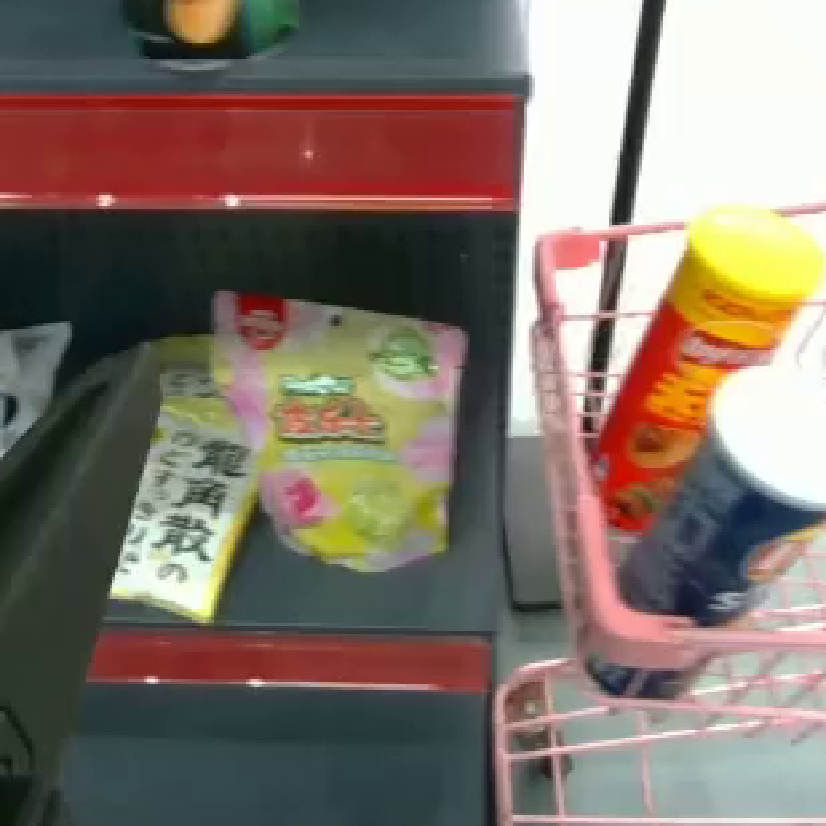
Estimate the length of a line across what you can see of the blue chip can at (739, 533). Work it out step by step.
Physical size ≈ 12.2 cm
Endpoints: (691, 619), (825, 382)
Apparent size = √((825 - 691)² + (619 - 382)²) = 272 px
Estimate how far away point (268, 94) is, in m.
0.32
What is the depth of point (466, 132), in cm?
32.0
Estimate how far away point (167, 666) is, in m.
0.65
